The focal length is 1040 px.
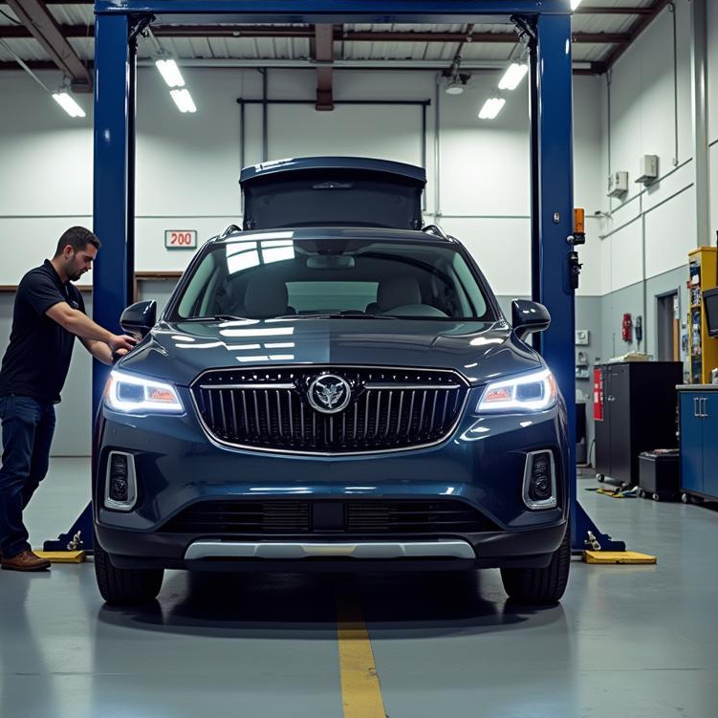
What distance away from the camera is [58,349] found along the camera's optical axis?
17.3 ft

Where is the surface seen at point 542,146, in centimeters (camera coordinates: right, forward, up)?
(101, 571, 117)

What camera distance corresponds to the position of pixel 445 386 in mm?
3646

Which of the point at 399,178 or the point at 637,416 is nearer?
the point at 399,178

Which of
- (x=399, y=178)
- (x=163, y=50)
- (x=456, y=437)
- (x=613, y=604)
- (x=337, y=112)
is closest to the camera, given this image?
(x=456, y=437)

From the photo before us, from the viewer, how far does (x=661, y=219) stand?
13263 millimetres

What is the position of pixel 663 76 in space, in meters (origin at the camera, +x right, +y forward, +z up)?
(3.88, 13.27, 3.60)

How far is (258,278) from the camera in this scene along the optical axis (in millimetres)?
4739

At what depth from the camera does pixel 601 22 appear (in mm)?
14260

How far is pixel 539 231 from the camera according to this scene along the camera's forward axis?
18.7 ft

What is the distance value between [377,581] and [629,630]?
1.29 m

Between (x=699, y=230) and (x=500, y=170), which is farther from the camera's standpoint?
(x=500, y=170)

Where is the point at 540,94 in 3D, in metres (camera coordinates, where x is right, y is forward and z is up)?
(1.01, 5.74, 1.47)

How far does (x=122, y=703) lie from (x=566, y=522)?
5.89 ft

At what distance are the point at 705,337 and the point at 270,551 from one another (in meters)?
8.20

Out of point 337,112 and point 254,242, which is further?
point 337,112

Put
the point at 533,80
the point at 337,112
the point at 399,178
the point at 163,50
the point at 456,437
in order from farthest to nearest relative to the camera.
the point at 337,112, the point at 163,50, the point at 399,178, the point at 533,80, the point at 456,437

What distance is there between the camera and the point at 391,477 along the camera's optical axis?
3.54 m

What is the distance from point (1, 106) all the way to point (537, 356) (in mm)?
14209

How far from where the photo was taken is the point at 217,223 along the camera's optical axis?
15.9 meters

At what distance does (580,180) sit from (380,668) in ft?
46.1

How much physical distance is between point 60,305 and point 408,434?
2.26m

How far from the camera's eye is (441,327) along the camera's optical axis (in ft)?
13.9
